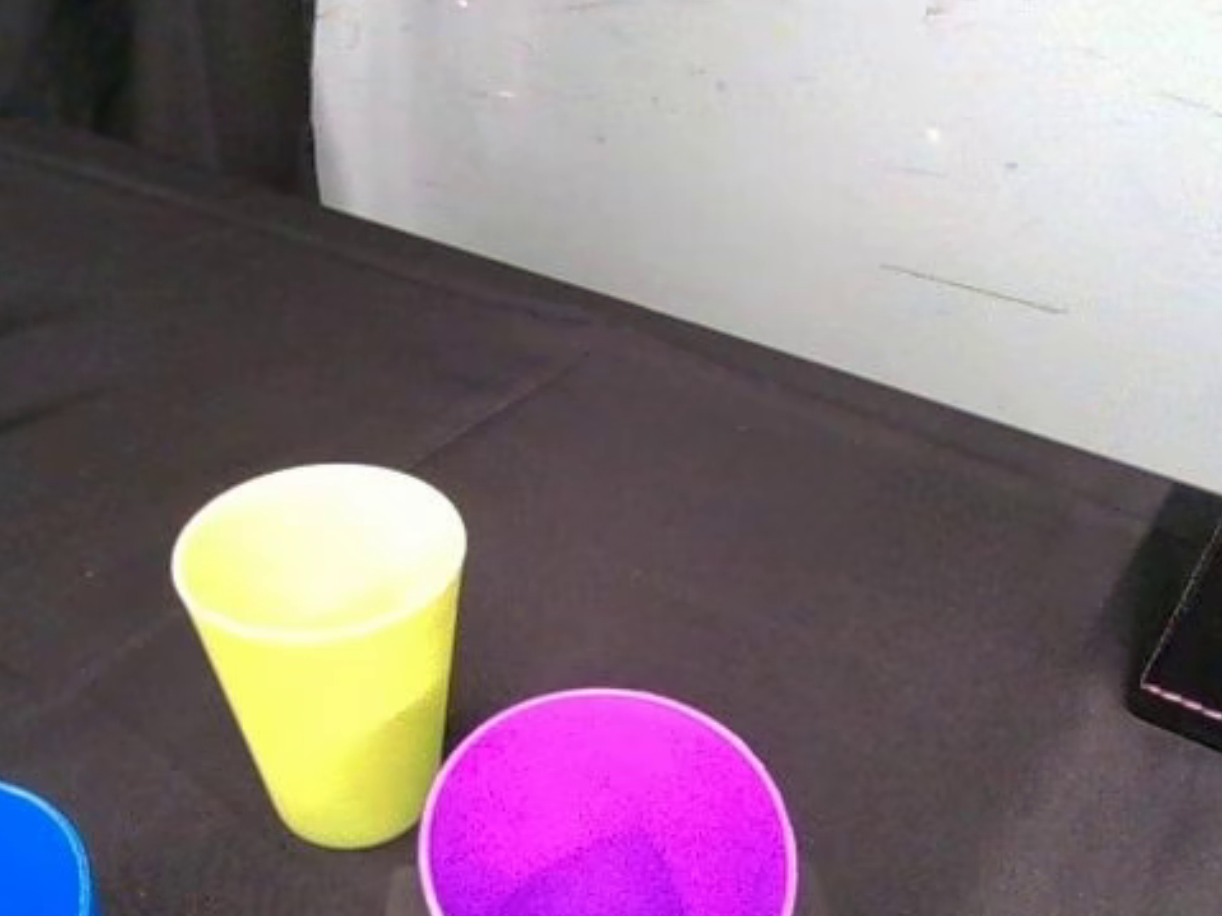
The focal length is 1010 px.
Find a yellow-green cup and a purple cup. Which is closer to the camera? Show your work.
Yellow-green cup: pixel (315, 577), depth ≈ 25.5 cm
Purple cup: pixel (611, 866), depth ≈ 19.6 cm
Comparison: 19.6 < 25.5
Answer: purple cup
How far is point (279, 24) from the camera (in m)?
0.768
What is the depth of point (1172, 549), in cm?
36.5
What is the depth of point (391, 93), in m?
0.906
